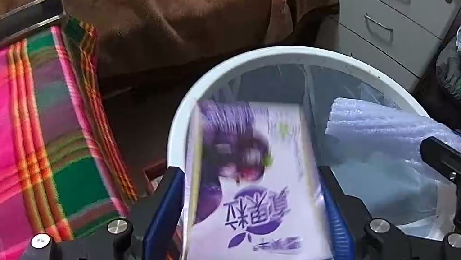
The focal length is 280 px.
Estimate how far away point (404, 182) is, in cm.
23.6
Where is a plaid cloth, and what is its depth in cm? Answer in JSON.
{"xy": [38, 163], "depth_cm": 15.9}
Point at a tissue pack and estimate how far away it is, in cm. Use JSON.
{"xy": [253, 216], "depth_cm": 9.0}
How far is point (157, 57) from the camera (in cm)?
56.3
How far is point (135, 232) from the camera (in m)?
0.072
